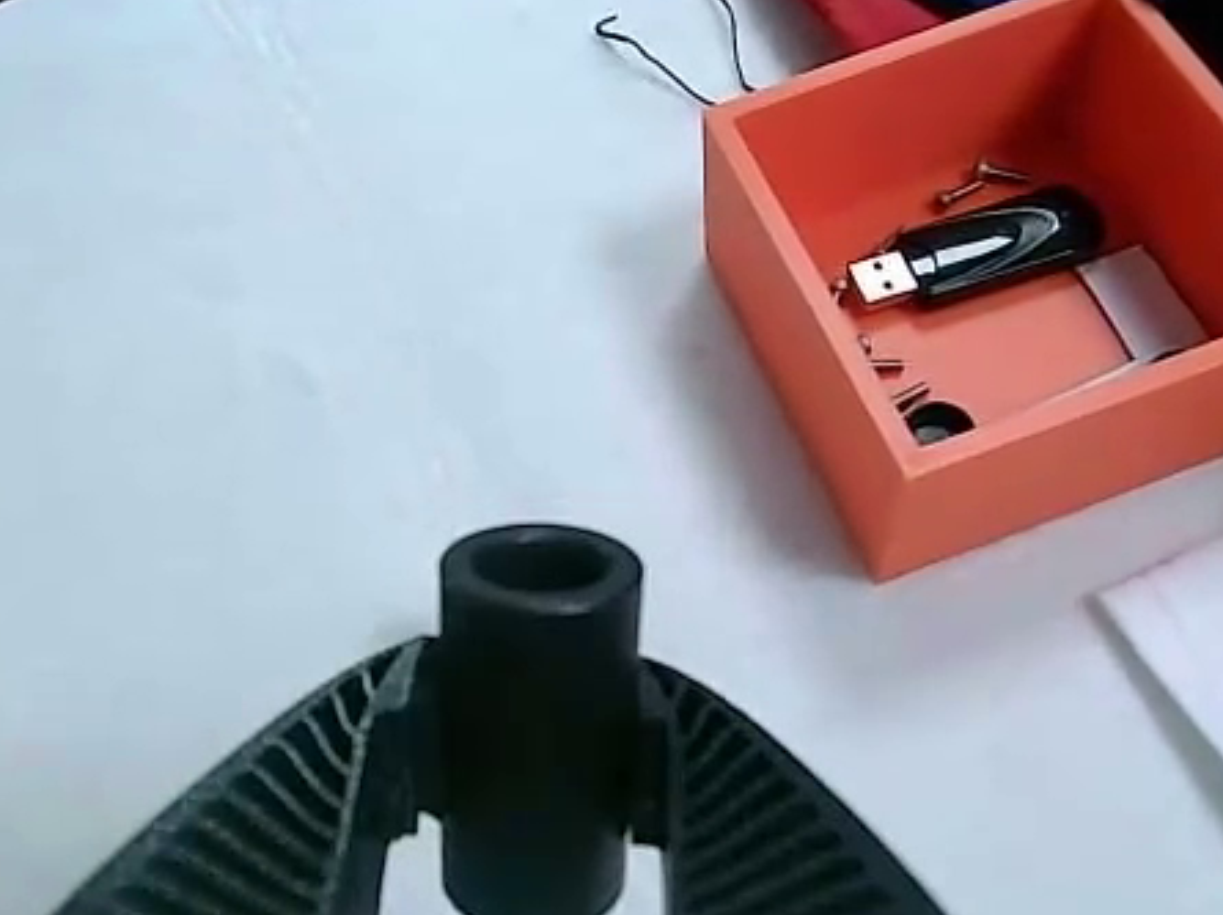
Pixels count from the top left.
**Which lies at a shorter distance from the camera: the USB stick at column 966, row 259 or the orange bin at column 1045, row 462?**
the orange bin

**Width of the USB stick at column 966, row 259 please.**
19mm

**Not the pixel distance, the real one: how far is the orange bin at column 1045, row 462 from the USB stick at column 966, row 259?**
68mm

